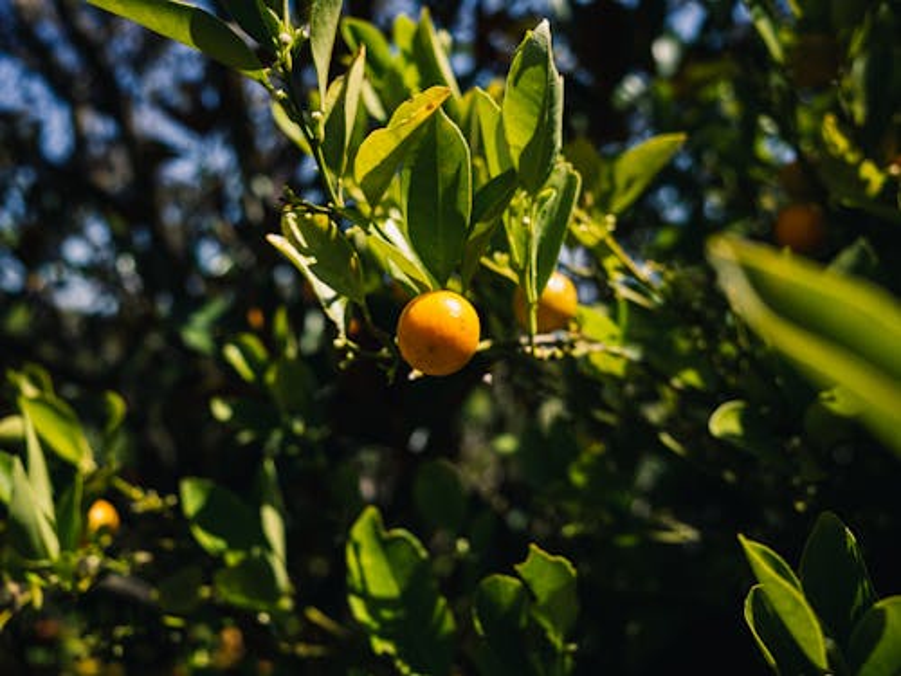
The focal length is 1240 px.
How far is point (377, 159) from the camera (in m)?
0.420
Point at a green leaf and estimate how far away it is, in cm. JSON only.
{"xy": [438, 197], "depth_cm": 43.6}
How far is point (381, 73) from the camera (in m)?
0.560
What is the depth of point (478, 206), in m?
0.448
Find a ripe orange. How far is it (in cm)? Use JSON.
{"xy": [438, 332], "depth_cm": 42.5}
